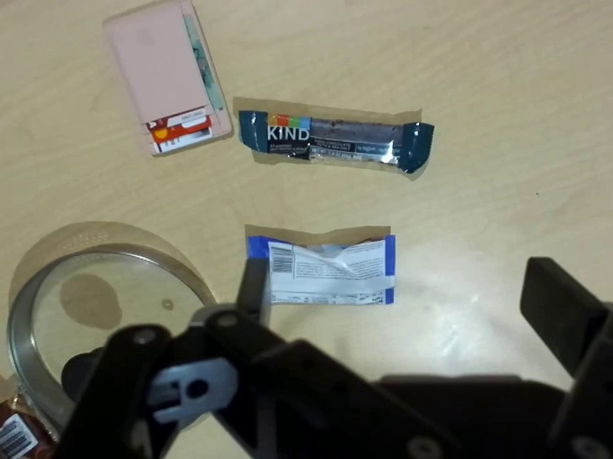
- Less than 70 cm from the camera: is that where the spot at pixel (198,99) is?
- Yep
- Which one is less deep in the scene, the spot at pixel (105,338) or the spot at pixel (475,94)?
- The spot at pixel (475,94)
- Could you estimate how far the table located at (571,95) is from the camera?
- Approx. 39.7 cm
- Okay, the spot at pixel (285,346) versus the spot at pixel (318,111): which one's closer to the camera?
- The spot at pixel (285,346)
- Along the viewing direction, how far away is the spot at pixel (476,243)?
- Approx. 43.7 cm
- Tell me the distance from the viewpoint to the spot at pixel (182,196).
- Approx. 43.5 cm
